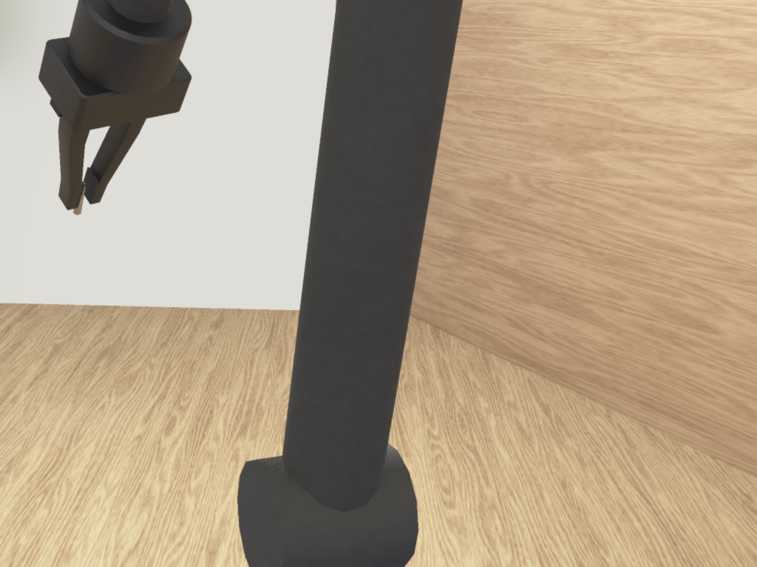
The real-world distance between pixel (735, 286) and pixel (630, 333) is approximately 0.5 m.
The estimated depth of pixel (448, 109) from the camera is 4.6 m.
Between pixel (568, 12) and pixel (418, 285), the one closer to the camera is pixel (568, 12).
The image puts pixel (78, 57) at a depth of 0.7 m.
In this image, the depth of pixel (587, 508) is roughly 3.1 m.
